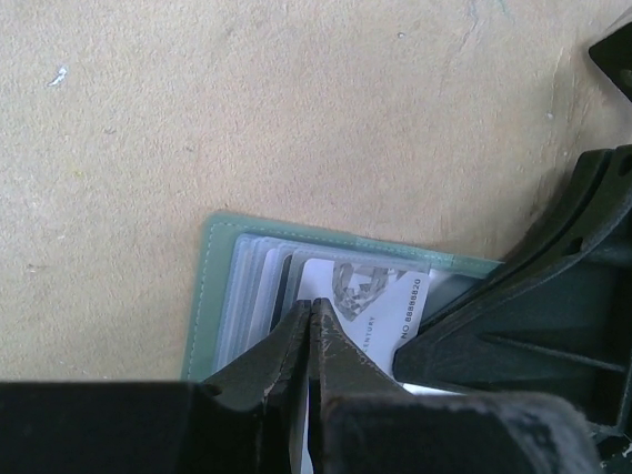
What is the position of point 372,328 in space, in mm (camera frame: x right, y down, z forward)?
(22, 35, 167)

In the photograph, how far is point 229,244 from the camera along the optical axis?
0.517 feet

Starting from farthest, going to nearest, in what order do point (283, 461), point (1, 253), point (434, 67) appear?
point (434, 67), point (1, 253), point (283, 461)

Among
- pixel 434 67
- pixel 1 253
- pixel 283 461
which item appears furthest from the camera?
pixel 434 67

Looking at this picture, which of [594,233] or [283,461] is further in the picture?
[594,233]

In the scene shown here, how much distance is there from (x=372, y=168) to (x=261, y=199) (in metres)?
0.045

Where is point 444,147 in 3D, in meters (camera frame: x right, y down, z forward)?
(0.053, -0.037, 0.175)

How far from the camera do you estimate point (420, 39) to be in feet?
0.538

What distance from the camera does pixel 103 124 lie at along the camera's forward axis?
0.140 m

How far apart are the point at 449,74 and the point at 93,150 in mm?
133

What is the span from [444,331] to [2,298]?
152 mm

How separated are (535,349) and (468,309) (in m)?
0.028

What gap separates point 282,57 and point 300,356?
4.16 inches

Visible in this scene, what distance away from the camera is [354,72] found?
0.523ft

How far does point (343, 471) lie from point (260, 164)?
5.32 inches

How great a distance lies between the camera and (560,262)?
14.8cm

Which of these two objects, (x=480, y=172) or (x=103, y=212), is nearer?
(x=103, y=212)

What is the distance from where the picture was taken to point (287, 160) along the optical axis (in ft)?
0.519

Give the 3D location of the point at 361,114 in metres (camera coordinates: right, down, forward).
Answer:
(0.017, -0.046, 0.163)

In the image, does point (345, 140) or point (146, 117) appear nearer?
point (146, 117)

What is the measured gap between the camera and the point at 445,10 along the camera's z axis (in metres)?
0.165

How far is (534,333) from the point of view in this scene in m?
0.158

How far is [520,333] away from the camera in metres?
0.159
